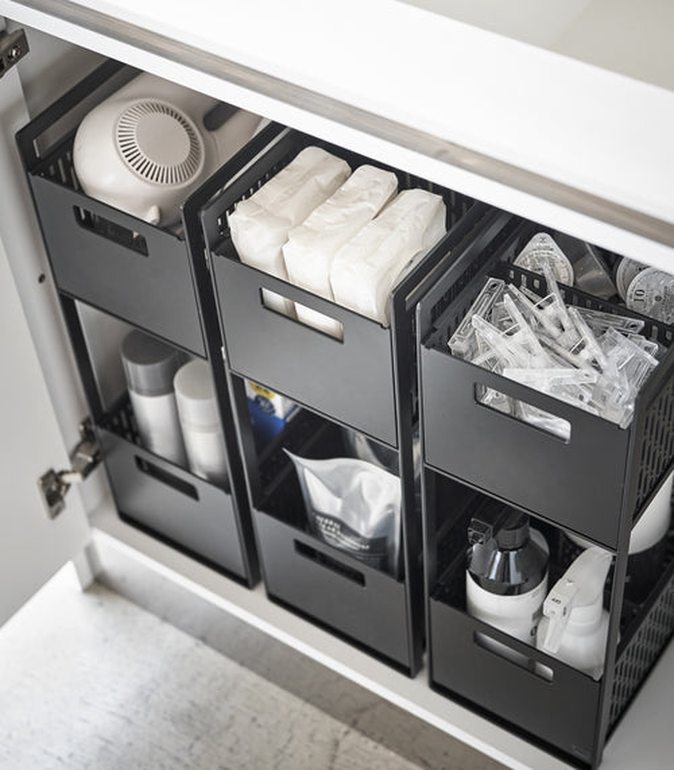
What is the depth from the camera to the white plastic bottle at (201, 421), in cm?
140.6
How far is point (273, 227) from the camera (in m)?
1.147
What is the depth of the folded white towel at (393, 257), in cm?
108.7
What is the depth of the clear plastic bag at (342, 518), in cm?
132.4
